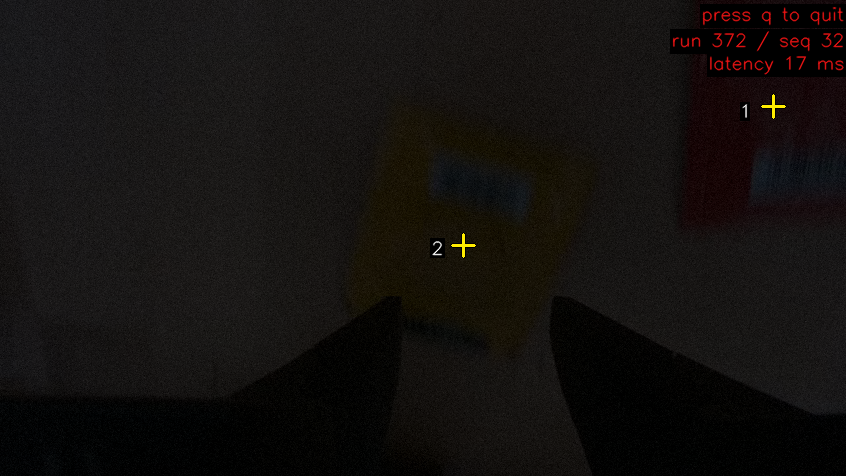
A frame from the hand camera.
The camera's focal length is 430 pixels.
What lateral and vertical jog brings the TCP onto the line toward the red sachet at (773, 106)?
91 millimetres right, then 50 millimetres up

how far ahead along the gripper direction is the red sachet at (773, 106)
approximately 33 millimetres

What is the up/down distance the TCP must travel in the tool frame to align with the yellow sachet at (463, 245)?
6 millimetres up

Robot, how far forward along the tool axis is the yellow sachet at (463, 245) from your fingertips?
approximately 37 millimetres

